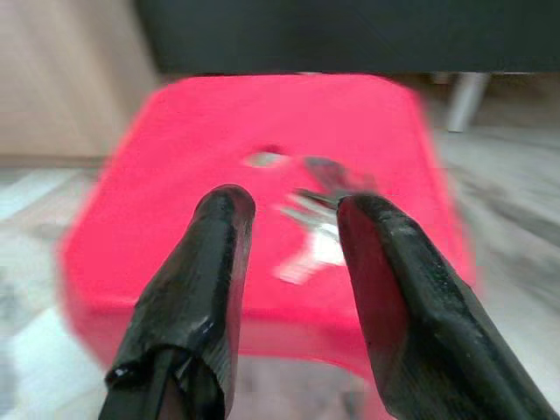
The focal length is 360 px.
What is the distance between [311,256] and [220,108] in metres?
0.196

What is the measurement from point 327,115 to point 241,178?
0.353 feet

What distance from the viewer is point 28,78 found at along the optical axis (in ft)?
2.445

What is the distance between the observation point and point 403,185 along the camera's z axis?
0.807 feet

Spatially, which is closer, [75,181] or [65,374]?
[65,374]

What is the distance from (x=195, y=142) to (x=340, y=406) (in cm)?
48.2

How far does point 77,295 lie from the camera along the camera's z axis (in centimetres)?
21.4

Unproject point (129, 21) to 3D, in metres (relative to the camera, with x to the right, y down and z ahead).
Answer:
(-0.326, -0.411, 0.779)

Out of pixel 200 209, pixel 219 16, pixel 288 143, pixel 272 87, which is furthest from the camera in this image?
pixel 219 16

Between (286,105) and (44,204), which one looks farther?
(44,204)

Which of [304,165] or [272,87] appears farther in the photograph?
[272,87]

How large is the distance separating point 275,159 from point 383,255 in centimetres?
21.6

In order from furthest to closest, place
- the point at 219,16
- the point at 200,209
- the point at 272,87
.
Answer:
the point at 219,16 > the point at 272,87 > the point at 200,209

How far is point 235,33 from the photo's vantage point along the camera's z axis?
2.580 ft

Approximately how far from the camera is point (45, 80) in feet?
2.436

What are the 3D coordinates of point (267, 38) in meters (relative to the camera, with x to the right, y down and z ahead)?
(-0.022, -0.377, 0.786)

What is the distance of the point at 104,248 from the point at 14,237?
0.852m

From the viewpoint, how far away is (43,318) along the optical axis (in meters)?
0.730

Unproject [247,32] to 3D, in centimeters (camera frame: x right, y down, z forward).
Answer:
(-6.7, -38.8, 78.4)

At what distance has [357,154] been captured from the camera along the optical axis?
0.274 meters

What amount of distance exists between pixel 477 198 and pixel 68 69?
964 millimetres

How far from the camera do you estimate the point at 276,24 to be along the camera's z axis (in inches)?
30.14

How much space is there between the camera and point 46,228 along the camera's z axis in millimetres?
896
